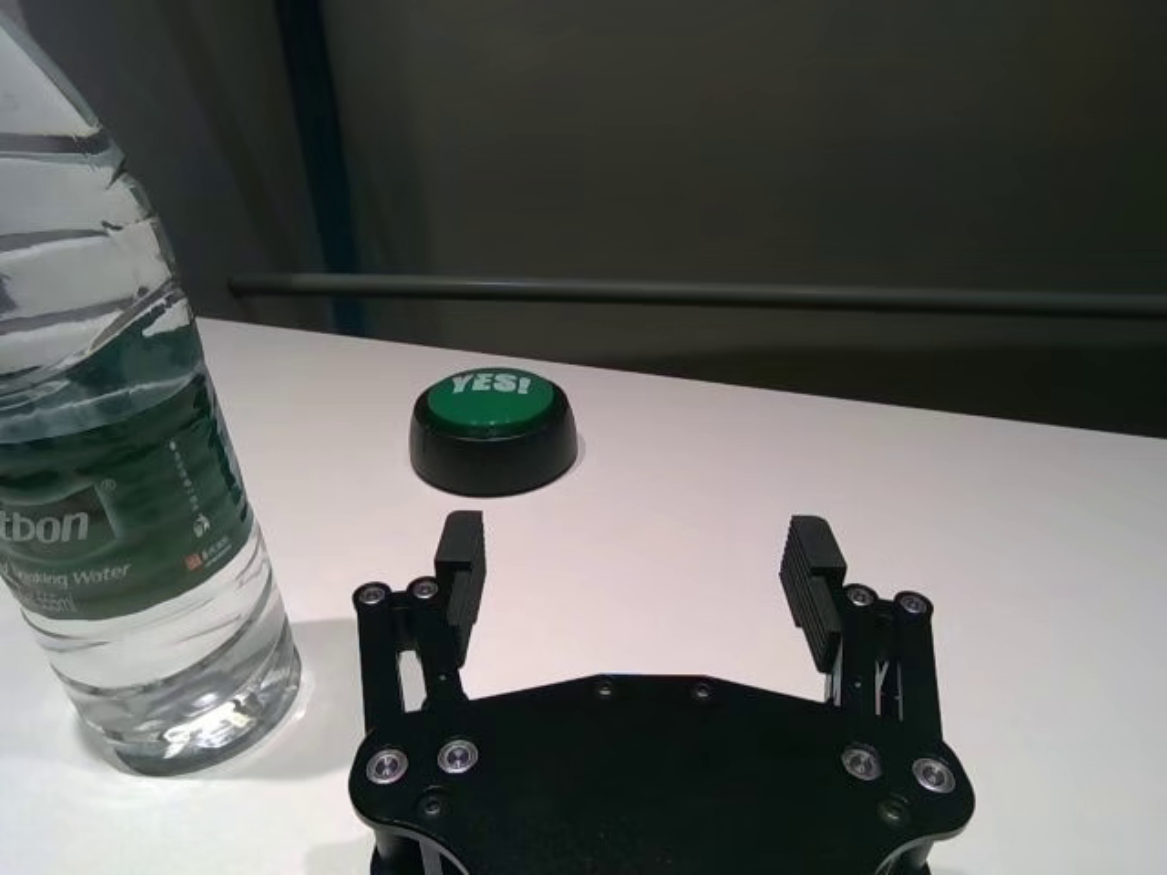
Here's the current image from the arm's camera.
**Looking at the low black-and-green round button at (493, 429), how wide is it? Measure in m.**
Approx. 0.08m.

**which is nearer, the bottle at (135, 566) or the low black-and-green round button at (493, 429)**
The bottle.

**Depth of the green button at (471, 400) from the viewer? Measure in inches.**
Approx. 14in.

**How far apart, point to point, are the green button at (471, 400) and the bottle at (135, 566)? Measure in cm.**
Approx. 19cm.

